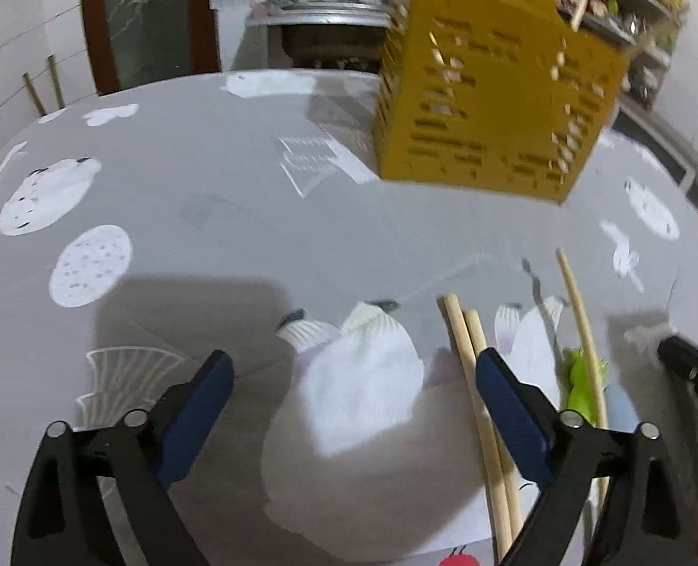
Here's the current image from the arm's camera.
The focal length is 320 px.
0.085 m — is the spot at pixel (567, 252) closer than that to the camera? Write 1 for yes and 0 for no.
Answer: 0
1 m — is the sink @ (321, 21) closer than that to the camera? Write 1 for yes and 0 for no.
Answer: 1
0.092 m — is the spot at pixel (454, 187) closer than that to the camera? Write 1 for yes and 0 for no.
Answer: 0
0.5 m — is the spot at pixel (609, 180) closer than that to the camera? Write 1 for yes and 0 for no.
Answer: 1
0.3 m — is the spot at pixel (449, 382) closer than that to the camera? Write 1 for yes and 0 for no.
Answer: 1
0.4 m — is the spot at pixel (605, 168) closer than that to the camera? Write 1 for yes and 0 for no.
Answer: 1
